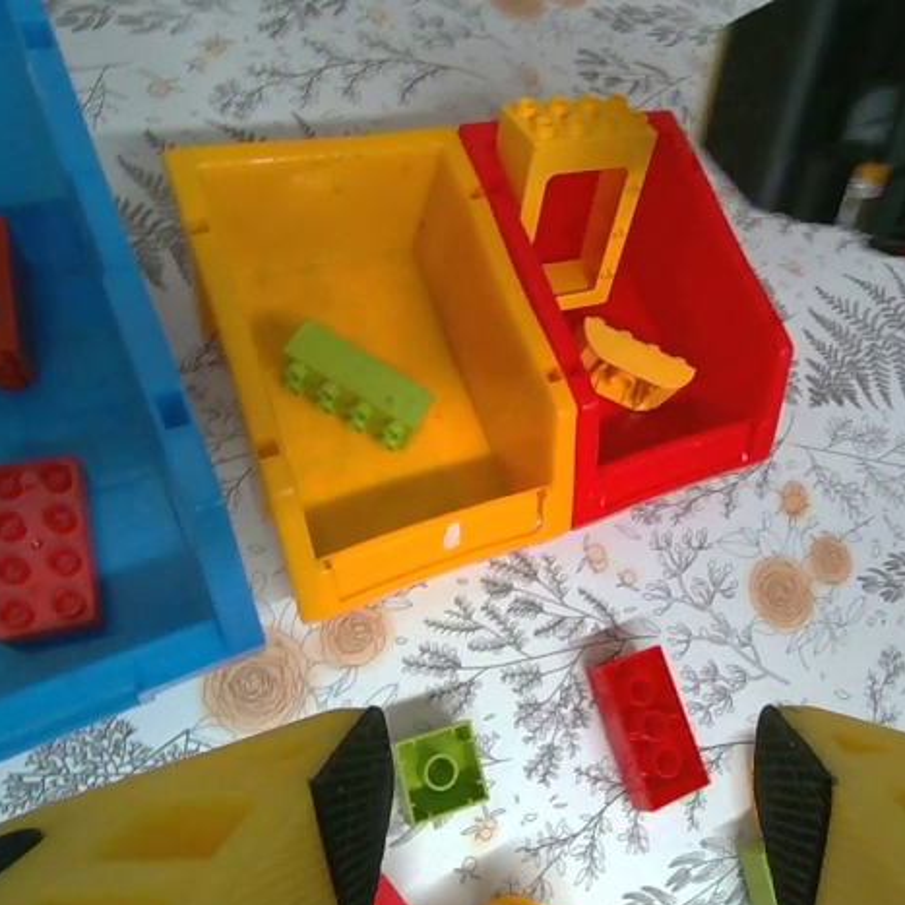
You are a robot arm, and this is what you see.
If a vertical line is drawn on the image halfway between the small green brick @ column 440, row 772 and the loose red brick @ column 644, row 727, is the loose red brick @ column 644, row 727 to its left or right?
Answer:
right
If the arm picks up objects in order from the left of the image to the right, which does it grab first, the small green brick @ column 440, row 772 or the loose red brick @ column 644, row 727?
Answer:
the small green brick
